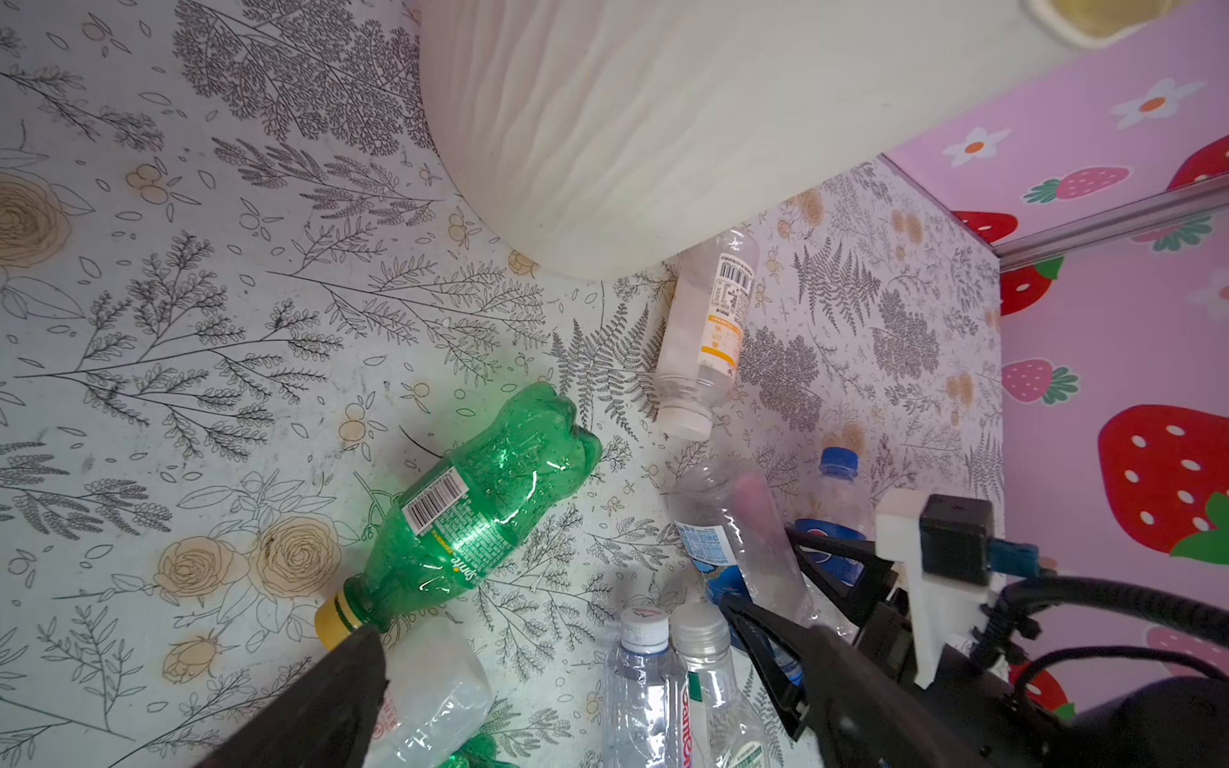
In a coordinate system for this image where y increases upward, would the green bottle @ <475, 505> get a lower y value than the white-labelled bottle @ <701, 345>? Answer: yes
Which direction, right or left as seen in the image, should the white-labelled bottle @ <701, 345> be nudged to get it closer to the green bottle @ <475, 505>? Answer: left
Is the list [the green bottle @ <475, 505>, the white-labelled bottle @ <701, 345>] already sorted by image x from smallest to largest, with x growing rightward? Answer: yes
